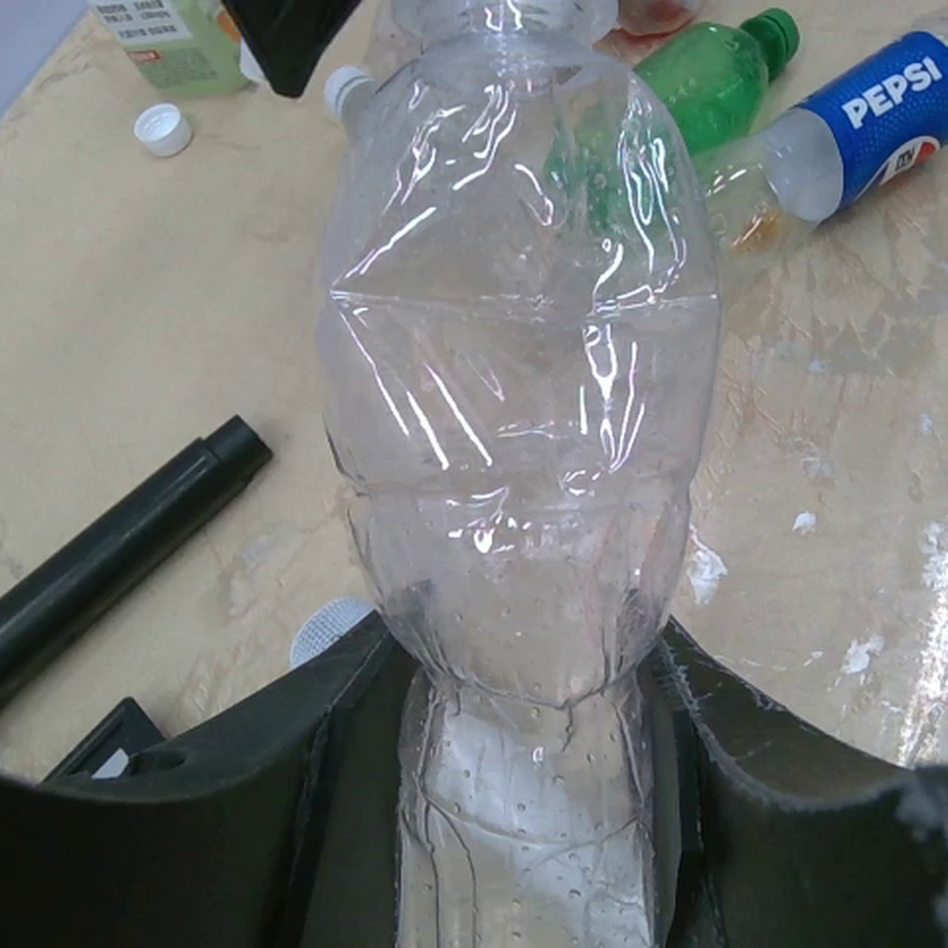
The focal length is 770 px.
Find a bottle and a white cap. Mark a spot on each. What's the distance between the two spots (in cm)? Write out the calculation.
Bottle: pixel (945, 79), depth ~ 34.2 cm
White cap: pixel (164, 129), depth ~ 47.6 cm
Difference in the image plane ~ 42.3 cm
Depth difference = 47.6 - 34.2 = 13.4 cm
Total distance = sqrt(difference in the image plane**2 + depth difference**2) = sqrt(42.3**2 + 13.4**2) = 44.4 cm
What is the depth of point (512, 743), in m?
0.10
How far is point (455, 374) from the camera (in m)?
0.09
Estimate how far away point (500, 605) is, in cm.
9.2
